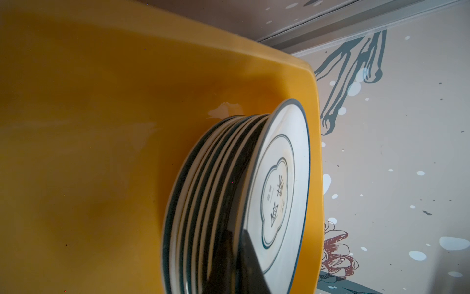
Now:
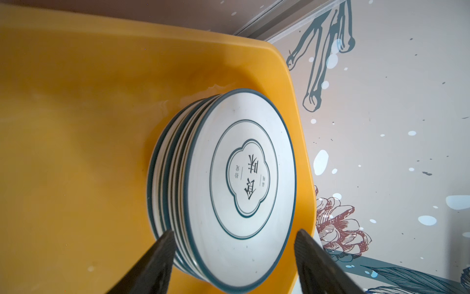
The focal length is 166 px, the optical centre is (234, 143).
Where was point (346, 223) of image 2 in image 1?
[336, 247]
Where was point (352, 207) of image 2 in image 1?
[345, 233]
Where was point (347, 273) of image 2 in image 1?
[328, 292]
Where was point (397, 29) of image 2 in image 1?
[427, 71]
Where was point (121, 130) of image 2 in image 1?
[139, 142]
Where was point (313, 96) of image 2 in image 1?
[327, 120]
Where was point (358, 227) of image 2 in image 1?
[348, 252]
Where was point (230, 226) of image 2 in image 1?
hidden
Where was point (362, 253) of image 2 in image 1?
[347, 277]
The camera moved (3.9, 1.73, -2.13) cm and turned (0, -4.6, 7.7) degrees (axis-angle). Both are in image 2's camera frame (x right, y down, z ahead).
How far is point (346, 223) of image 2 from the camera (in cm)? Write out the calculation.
In image 1: (336, 247)
Lens distortion: small, but non-square pixels can throw off triangulation
Depth: about 40.4 cm
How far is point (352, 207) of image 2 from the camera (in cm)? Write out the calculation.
In image 1: (345, 233)
Lens distortion: small, but non-square pixels can throw off triangulation
Depth: about 37.5 cm
